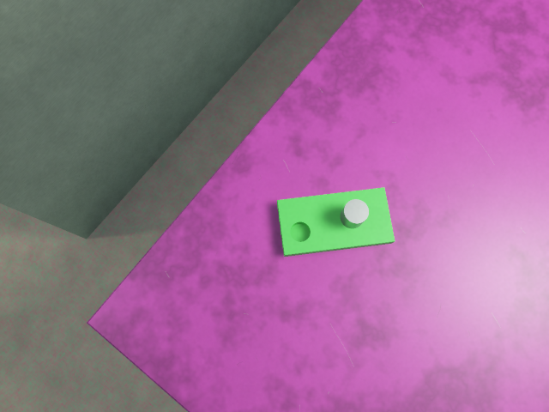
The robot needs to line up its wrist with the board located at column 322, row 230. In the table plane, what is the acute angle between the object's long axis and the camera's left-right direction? Approx. 7 deg.
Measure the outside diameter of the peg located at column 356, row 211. Approx. 28 millimeters.
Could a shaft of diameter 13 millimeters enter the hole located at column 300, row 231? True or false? True.
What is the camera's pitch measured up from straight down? Approx. 14 deg.
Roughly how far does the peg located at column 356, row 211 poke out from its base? Approx. 30 millimeters.
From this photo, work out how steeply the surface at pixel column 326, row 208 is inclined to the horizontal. Approx. 0 deg.
